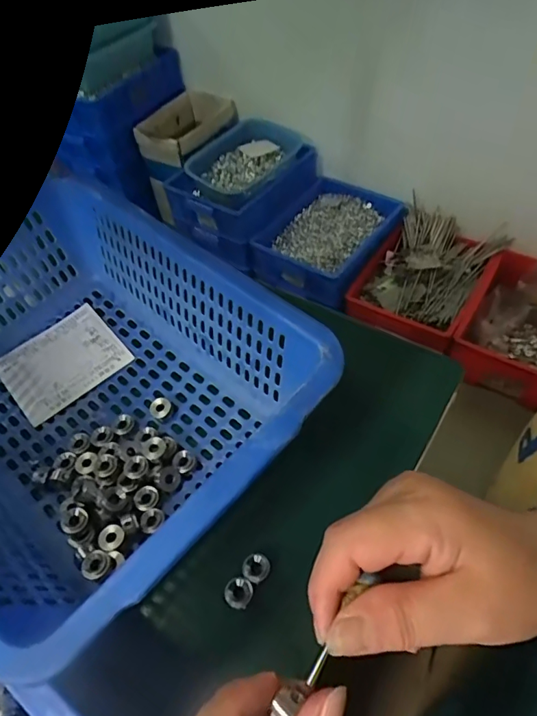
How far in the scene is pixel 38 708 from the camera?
24.0 centimetres

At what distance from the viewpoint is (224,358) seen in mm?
441

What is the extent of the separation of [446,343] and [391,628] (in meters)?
1.204

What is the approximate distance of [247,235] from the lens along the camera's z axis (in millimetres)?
1640

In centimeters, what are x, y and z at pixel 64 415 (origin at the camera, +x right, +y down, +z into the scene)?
(-19.1, 5.4, 46.4)

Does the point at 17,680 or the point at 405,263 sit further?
the point at 405,263

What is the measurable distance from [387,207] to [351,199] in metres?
0.154

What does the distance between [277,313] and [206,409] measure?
0.136 m

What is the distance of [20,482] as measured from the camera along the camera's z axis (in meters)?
0.415

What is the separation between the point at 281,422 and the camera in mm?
302

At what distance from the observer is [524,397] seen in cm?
132.9

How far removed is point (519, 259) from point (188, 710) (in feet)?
5.282

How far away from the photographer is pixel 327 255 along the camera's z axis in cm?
158.7

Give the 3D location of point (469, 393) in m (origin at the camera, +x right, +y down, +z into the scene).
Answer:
(0.572, 0.102, 1.412)

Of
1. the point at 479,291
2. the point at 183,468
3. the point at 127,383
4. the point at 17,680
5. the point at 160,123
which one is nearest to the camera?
the point at 17,680

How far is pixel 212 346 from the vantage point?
1.458ft

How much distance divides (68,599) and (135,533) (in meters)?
0.061

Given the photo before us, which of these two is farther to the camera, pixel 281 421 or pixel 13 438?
pixel 13 438

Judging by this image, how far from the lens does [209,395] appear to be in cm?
45.5

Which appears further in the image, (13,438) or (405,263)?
(405,263)

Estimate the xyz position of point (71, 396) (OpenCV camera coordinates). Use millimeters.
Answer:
(-187, 37, 472)

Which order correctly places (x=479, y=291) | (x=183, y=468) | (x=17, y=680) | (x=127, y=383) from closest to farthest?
(x=17, y=680) → (x=183, y=468) → (x=127, y=383) → (x=479, y=291)

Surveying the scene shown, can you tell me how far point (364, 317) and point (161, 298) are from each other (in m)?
1.067
